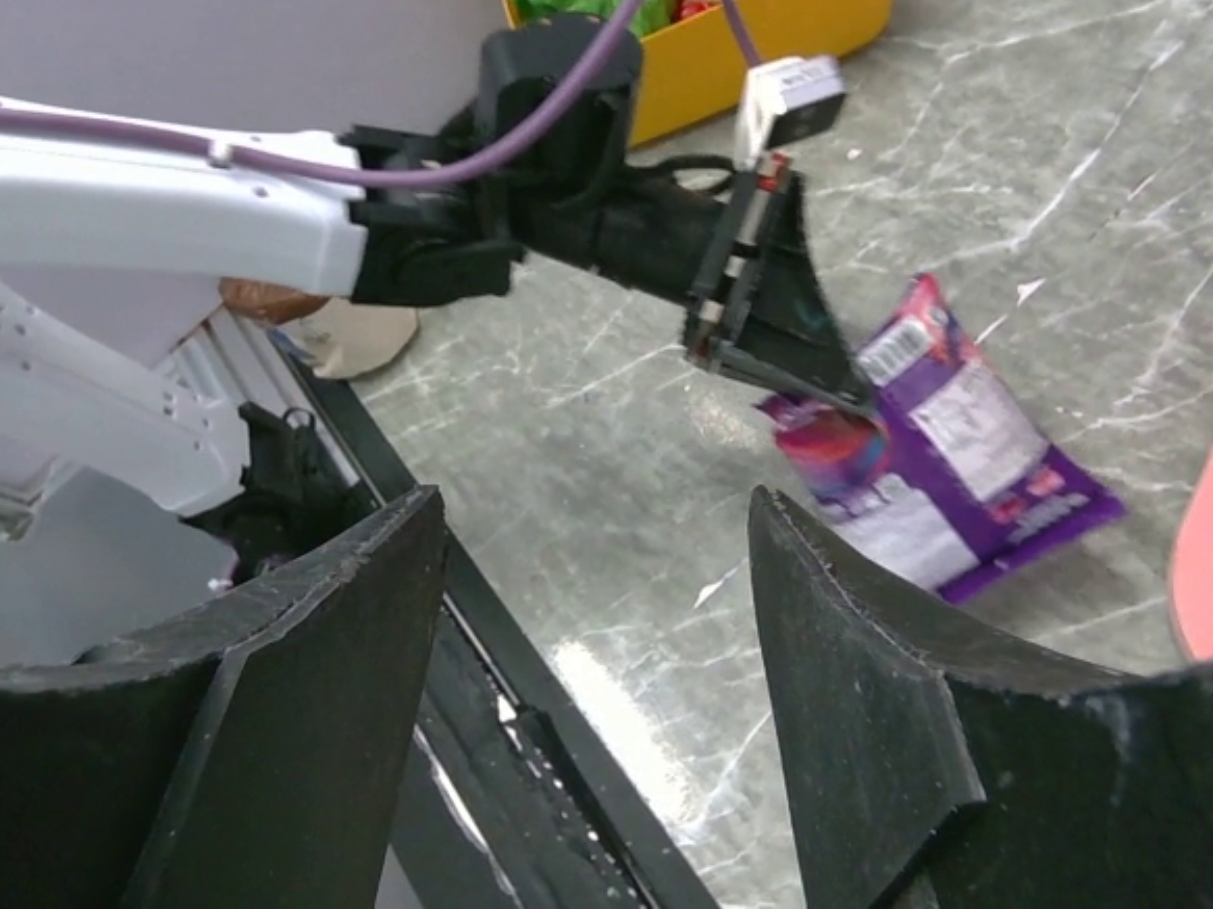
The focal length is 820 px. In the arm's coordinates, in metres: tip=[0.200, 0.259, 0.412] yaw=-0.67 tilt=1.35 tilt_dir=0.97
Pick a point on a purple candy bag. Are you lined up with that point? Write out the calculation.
Purple candy bag: pixel (947, 491)
Where the gripper would land, going straight down: (833, 719)
Error right in the picture ≈ 0.079 m
Error up in the picture ≈ 0.096 m
Picture right, in the arm's axes = (cos(yaw), sin(yaw)) = (cos(-0.67), sin(-0.67)) = (0.784, -0.621)
Picture up, in the arm's axes = (-sin(yaw), cos(yaw)) = (0.621, 0.784)
Move = error right × picture right + error up × picture up = 0.079 × (0.784, -0.621) + 0.096 × (0.621, 0.784) = (0.122, 0.026) m
Target = tip + move = (0.200, 0.259) + (0.122, 0.026) = (0.322, 0.285) m
Length of the move = √(0.122² + 0.026²) = 0.125 m
Lined up (within 0.02 m)? 0.125 ≥ 0.02, so no
